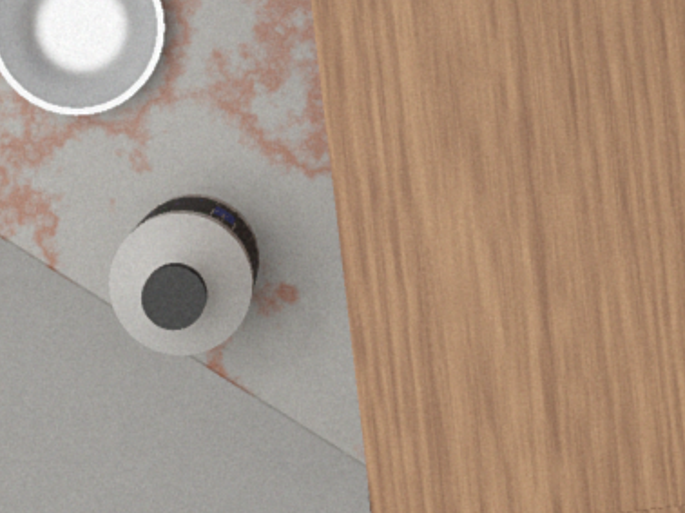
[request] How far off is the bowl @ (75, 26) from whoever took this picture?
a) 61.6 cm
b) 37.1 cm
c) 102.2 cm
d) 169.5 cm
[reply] c) 102.2 cm
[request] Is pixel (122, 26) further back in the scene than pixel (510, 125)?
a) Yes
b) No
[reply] a) Yes
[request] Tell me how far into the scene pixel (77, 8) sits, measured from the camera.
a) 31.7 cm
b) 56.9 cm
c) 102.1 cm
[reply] c) 102.1 cm
